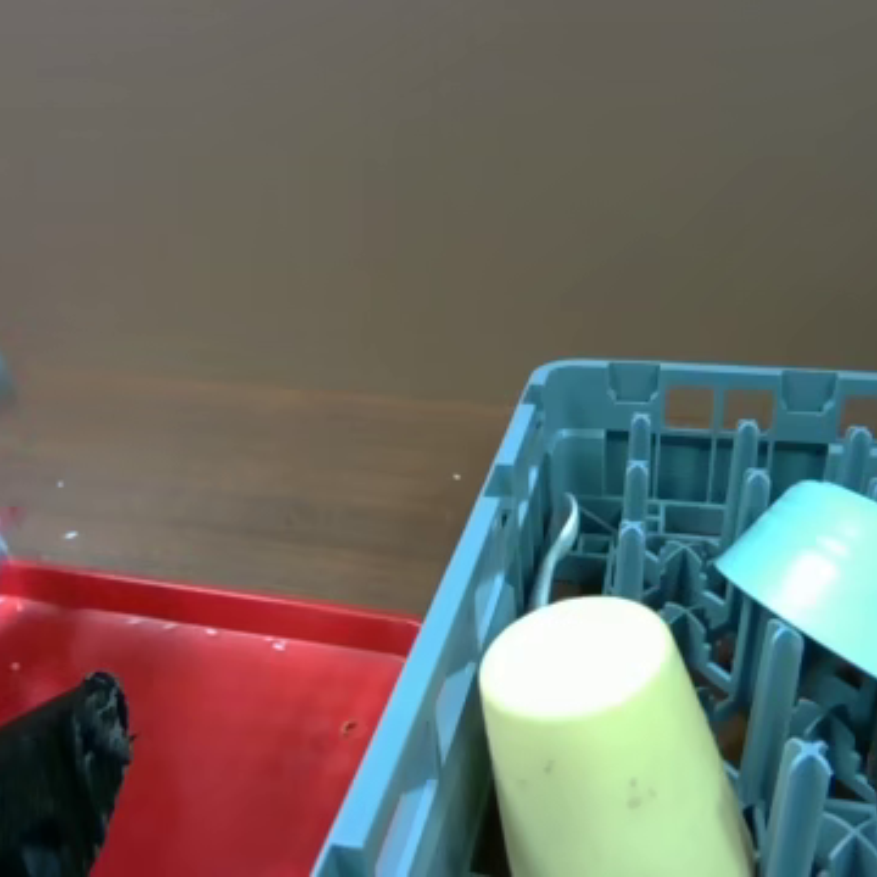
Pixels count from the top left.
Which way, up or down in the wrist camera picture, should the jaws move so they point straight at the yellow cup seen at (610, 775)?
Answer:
down
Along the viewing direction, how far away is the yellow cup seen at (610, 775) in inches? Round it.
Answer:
8
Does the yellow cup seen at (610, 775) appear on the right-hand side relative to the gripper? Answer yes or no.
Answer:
yes
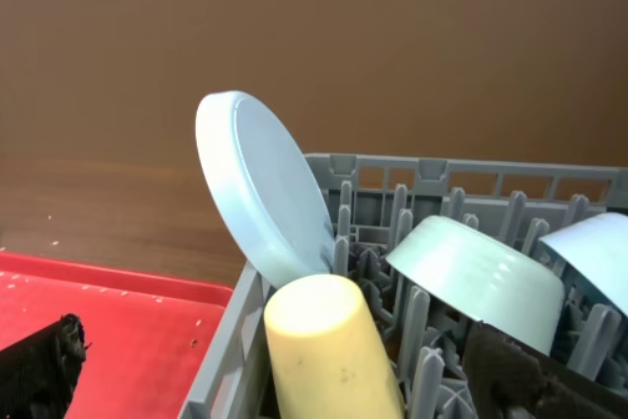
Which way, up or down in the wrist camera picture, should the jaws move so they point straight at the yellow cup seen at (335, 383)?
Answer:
down
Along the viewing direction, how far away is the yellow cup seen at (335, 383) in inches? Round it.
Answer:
8
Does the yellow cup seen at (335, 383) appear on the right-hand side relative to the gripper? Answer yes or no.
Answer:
yes
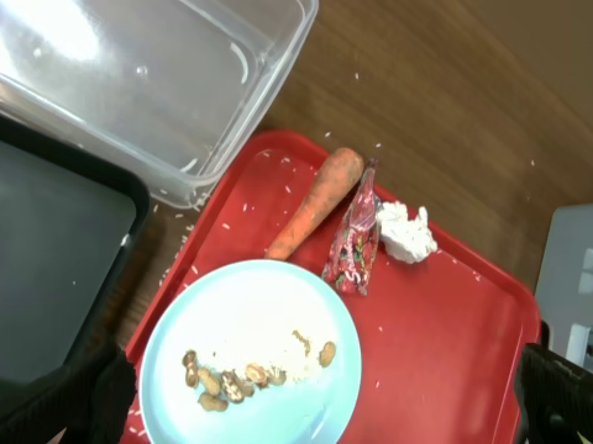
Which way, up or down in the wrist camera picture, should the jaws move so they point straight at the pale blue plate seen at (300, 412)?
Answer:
down
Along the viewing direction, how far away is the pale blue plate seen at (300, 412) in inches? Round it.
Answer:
14
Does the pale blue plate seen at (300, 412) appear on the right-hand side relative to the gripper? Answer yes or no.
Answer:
no
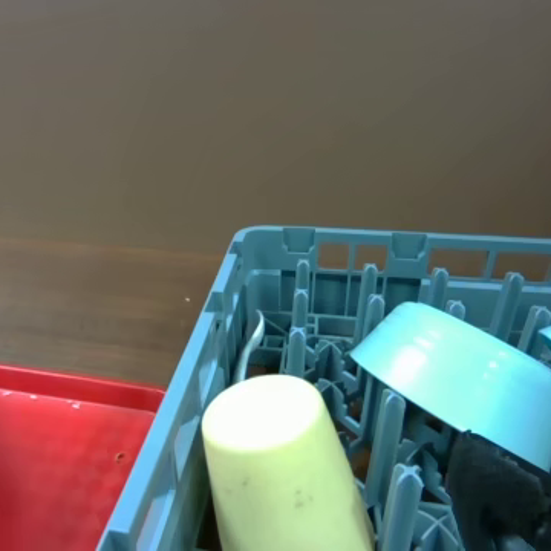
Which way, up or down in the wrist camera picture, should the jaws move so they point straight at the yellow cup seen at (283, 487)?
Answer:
down
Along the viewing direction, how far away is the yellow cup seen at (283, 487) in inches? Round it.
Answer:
8
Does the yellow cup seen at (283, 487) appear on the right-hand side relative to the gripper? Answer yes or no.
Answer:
yes
